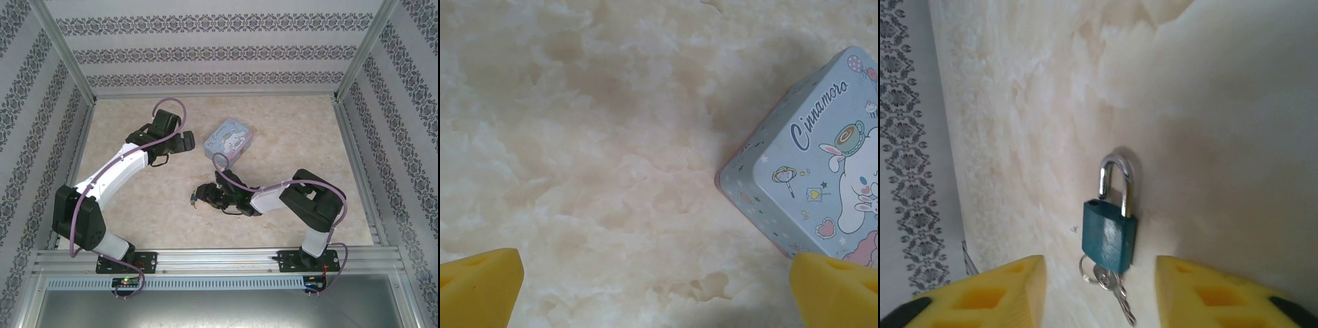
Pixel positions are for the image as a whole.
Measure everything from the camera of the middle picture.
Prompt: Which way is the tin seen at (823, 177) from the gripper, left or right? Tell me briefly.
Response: Right for the tin seen at (823, 177).

